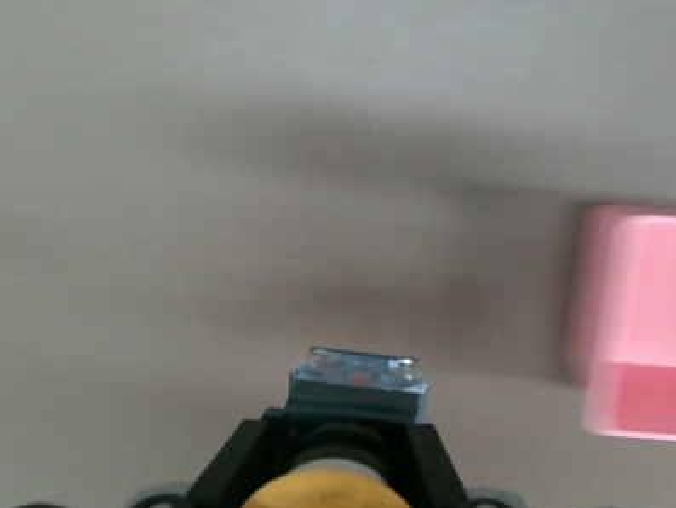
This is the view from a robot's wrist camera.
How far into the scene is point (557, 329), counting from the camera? 37.0 centimeters
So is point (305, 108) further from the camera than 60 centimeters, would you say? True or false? false
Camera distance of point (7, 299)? 38.8 centimeters
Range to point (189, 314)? 38.3 centimeters
